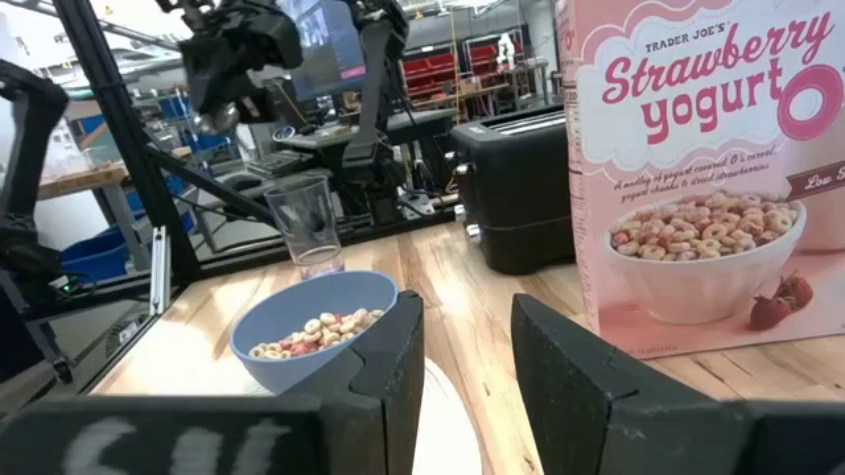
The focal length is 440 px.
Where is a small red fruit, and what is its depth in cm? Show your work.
Pixel: (773, 309)
Opposite edges: (751, 312), (791, 312)
Size in pixels = 791 - 751 = 40 px
Actual size ≈ 2.8 cm
Depth = focal length * actual size / size in pixels = 440 * 2.8 / 40 = 30.8 cm
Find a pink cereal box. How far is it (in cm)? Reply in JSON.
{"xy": [703, 91], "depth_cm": 25.6}
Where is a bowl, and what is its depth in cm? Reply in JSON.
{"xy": [691, 292], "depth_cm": 30.9}
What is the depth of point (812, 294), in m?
0.30
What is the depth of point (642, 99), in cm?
26.2
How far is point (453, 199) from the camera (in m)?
0.76
